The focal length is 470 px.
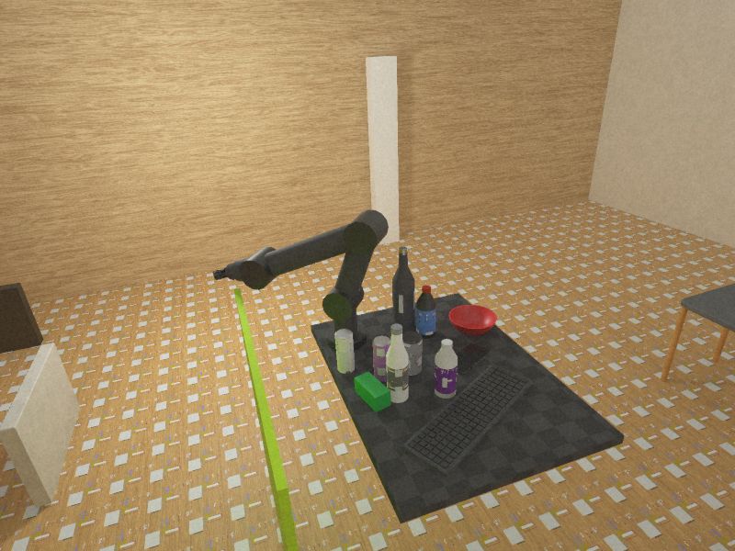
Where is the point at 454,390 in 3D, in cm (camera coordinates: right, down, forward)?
(24.4, 32.4, 130.5)

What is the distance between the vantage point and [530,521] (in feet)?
5.579

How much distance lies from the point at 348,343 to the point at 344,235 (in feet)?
1.048

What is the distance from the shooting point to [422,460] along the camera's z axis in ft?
3.623

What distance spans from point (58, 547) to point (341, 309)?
137.9 centimetres

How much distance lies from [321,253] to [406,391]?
0.471m

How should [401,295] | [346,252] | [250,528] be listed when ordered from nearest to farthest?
[346,252], [401,295], [250,528]

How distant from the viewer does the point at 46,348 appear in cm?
213.9

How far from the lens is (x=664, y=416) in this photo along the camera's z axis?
2.140 m

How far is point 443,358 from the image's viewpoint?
125.8 centimetres

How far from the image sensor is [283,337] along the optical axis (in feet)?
9.417

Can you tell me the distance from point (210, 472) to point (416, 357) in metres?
1.159

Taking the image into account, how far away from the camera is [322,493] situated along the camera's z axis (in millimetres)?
1844

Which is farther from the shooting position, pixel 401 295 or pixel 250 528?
pixel 250 528

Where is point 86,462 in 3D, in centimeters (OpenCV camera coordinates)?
(-123.0, 82.0, 203.9)

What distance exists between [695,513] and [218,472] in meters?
1.848

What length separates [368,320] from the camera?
5.581ft

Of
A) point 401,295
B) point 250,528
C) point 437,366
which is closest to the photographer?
point 437,366

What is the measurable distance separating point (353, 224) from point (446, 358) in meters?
0.453

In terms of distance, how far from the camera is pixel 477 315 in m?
1.655

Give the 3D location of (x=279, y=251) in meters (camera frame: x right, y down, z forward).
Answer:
(-0.272, -0.075, 1.442)

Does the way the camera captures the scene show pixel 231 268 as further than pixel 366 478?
No

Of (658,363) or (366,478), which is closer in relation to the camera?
(366,478)
